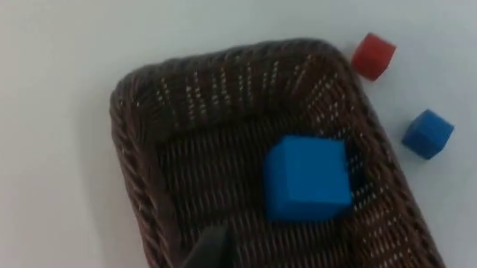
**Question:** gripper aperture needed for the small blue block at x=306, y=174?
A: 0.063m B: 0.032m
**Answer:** A

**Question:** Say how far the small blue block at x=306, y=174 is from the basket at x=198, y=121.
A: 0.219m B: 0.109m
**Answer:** B

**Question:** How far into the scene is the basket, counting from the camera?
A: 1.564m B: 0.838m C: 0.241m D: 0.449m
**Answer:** D

